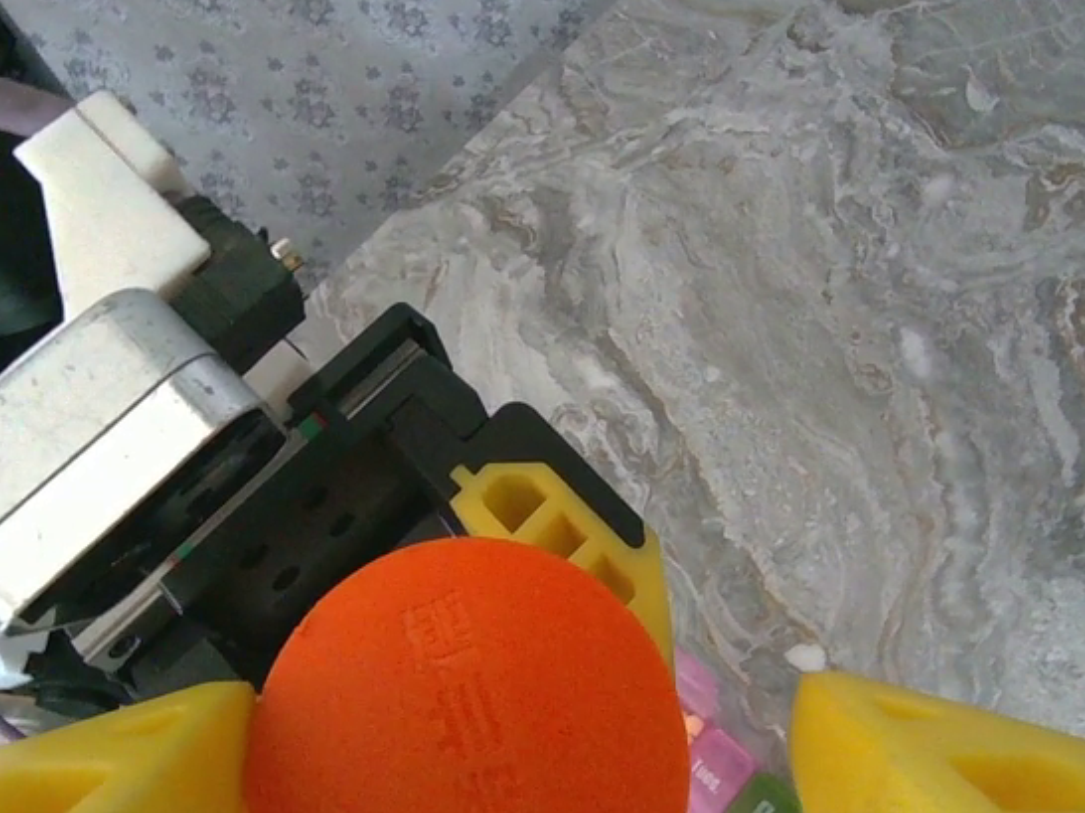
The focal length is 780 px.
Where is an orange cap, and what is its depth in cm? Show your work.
Pixel: (469, 726)
Edge pixels: (253, 717), (680, 717)
Size in the image = 680 - 253 = 427 px
True size ≈ 4.7 cm
Depth = focal length × true size / size in the image = 780 × 4.7 / 427 = 8.6 cm
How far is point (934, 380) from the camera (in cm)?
41.7
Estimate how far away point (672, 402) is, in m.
0.49
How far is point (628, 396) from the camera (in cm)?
50.8
